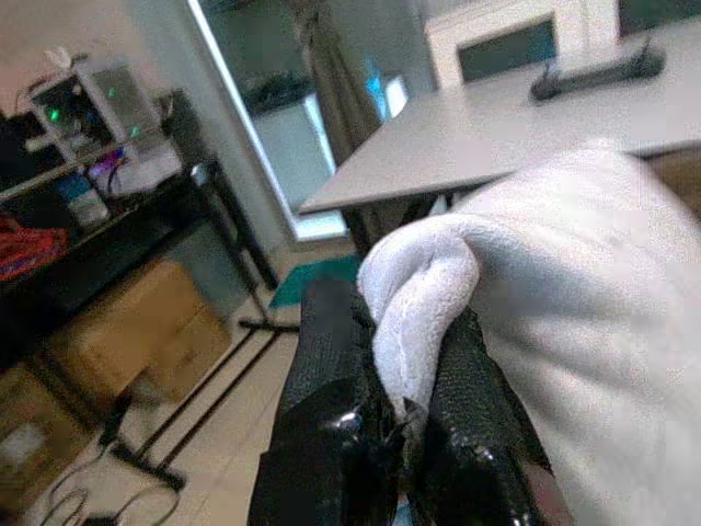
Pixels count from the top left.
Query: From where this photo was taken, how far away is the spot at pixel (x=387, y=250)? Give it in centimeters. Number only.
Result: 7.5
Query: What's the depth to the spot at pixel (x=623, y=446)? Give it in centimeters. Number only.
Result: 9.3
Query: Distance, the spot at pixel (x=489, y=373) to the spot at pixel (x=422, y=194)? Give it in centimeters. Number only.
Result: 59.7
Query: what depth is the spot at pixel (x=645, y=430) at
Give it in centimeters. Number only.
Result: 9.4
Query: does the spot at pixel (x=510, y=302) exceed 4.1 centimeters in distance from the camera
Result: yes
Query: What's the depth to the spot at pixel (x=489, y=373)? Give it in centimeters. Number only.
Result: 6.3
